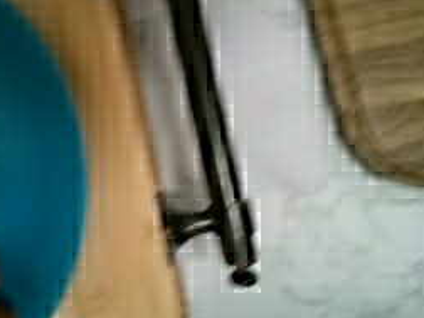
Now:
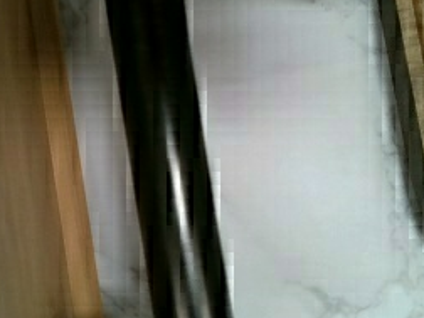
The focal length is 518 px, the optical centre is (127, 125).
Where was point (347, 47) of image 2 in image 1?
[296, 45]
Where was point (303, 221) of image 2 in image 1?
[277, 144]
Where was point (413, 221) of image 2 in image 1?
[338, 140]
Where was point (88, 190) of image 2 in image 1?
[152, 133]
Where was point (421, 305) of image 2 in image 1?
[346, 188]
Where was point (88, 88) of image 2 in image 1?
[150, 74]
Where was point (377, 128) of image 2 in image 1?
[315, 89]
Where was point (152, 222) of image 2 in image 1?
[200, 123]
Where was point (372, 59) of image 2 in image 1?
[310, 51]
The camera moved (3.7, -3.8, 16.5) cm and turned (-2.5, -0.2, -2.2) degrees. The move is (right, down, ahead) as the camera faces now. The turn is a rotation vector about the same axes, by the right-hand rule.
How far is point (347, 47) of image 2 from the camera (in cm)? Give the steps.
In image 1: (296, 45)
Lens distortion: small
Corrected for the turn = (296, 45) rotated by (2.5, 0.2, 2.2) degrees = (303, 28)
Shift in x = 303 − 347 = -44 px
Pixels from centre = 303 − 127 = 176 px
Depth = (focal length × move right − pixels from centre × move ahead) ÷ shift = (518 × 3.7 − 176 × 16.5) ÷ (-44) = (1916.6 − 2904) ÷ (-44) = -987.4 ÷ (-44) = 22.4 cm
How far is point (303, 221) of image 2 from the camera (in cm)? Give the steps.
In image 1: (277, 144)
Lens distortion: small
Corrected for the turn = (277, 144) rotated by (2.5, 0.2, 2.2) degrees = (278, 127)
Shift in y = 127 − 221 = -94 px
Pixels from centre = 127 − 125 = 2 px
Depth = (focal length × move down − pixels from centre × move ahead) ÷ shift = (518 × (-3.8) − 2 × 16.5) ÷ (-94) = (-1968.4 − 33) ÷ (-94) = -2001.4 ÷ (-94) = 21.3 cm
